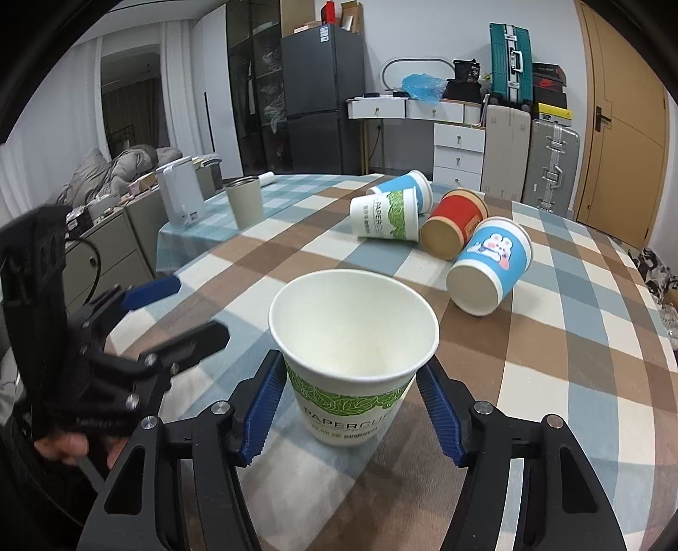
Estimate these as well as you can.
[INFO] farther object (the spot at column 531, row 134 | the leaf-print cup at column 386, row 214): The spot at column 531, row 134
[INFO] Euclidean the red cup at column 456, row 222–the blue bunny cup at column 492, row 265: 0.095 m
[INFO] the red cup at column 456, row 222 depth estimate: 0.278 m
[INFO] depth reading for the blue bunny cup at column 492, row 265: 0.203 m
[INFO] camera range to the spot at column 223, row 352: 0.212 m
